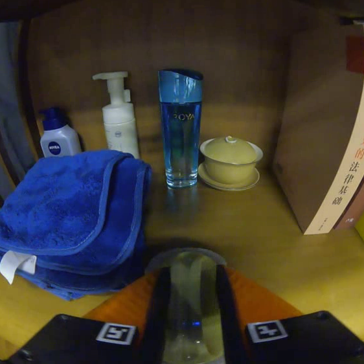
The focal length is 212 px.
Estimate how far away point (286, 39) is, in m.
0.22
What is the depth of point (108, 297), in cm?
16.2
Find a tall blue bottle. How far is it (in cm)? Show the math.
Location: (180, 127)
Opposite edges: (161, 128), (200, 128)
Size in the image = 200 - 161 = 39 px
True size ≈ 5.0 cm
Distance = focal length × true size / size in the image = 212 × 5.0 / 39 = 27.2 cm
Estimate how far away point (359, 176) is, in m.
0.17
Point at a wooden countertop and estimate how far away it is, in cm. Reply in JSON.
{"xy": [287, 250], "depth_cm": 21.2}
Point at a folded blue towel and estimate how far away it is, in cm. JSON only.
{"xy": [71, 221], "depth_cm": 15.7}
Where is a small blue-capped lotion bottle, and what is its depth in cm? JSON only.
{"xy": [58, 134], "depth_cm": 27.1}
